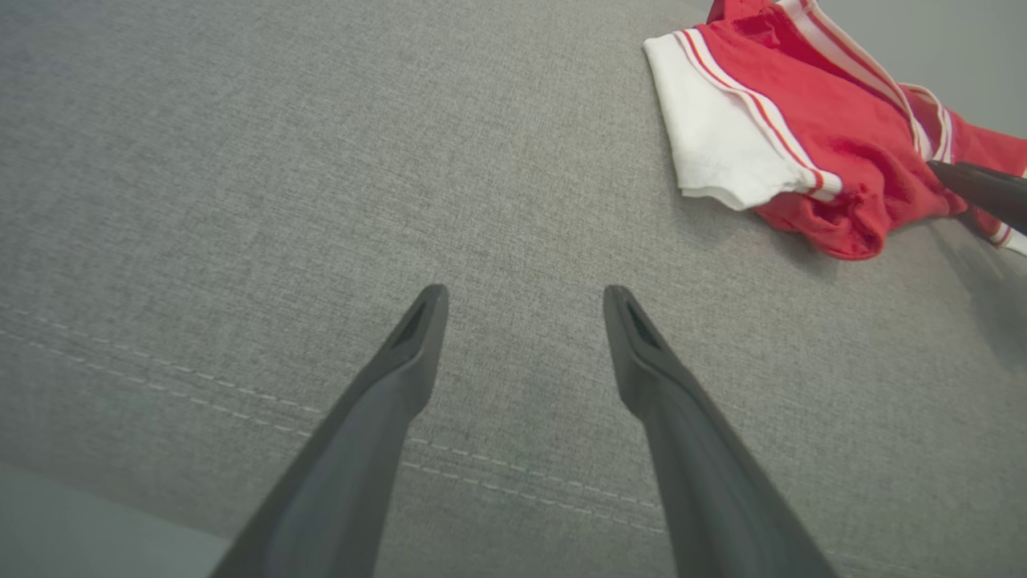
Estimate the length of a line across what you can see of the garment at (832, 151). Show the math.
Actual size ≈ 18.4 cm
Edges: (660, 37), (929, 216)
Apparent size = √((929 - 660)² + (216 - 37)²) = 323 px
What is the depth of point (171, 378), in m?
0.111
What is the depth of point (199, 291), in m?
0.116
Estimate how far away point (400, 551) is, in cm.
11.7
